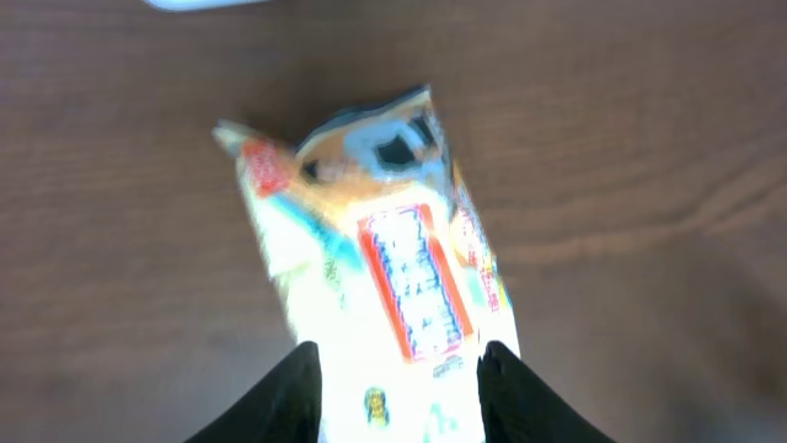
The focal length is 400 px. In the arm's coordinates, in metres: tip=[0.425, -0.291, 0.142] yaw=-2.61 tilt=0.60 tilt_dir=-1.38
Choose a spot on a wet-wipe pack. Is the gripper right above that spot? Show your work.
Wet-wipe pack: pixel (378, 254)
Going straight down, the gripper lands at: (346, 311)
Error right in the image ~ 0.014 m
Error up in the image ~ 0.029 m
Image right, in the arm's axes = (cos(yaw), sin(yaw)) = (cos(-2.61), sin(-2.61)) = (-0.862, -0.507)
Image up, in the arm's axes = (-sin(yaw), cos(yaw)) = (0.507, -0.862)
Move = error right * image right + error up * image up = 0.014 * (-0.862, -0.507) + 0.029 * (0.507, -0.862) = (0.003, -0.032) m
New position = tip + move = (0.425, -0.291) + (0.003, -0.032) = (0.428, -0.323) m
Distance to move = sqrt(0.003**2 + (-0.032)**2) = 0.032 m
Lined up (within 0.02 m)? 0.032 >= 0.02, so no
